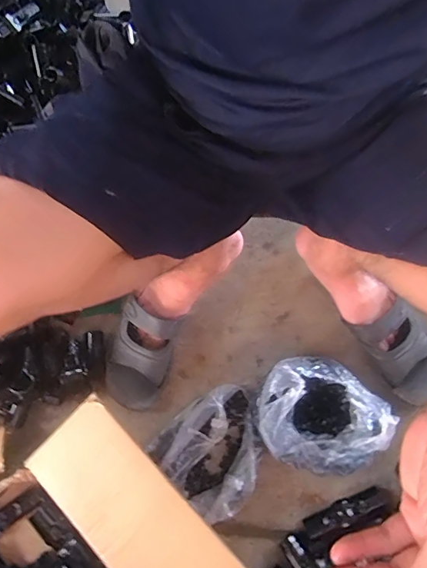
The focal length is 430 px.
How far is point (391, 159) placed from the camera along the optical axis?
18.34 inches

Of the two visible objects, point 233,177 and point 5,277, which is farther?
point 233,177

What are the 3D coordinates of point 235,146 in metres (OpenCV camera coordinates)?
(0.023, -0.149, 0.465)

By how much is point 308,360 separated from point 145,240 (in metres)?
0.372

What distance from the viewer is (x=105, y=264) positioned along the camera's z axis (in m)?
0.449

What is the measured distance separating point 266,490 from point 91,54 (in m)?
0.681

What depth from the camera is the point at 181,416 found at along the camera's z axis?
0.724 m

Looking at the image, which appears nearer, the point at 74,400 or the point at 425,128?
the point at 425,128

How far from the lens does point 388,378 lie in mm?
725

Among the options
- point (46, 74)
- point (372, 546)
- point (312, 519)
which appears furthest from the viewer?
point (46, 74)

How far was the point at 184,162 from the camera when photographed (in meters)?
0.461

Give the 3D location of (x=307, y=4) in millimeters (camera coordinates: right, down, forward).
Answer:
(52, -154, 235)

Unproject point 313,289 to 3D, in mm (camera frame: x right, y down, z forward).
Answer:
(181, 10, 788)

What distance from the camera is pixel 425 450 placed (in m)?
0.277

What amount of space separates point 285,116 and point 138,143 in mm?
150

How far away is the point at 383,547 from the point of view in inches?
11.90

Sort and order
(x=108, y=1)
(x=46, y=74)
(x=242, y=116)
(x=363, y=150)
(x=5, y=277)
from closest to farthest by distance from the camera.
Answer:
(x=5, y=277), (x=242, y=116), (x=363, y=150), (x=46, y=74), (x=108, y=1)

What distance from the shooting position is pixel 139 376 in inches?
28.06

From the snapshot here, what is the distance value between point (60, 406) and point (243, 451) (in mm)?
308

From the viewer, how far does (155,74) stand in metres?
0.446

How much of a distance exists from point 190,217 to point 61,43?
1.832ft

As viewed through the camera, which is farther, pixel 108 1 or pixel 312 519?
pixel 108 1

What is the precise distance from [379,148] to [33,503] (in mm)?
687
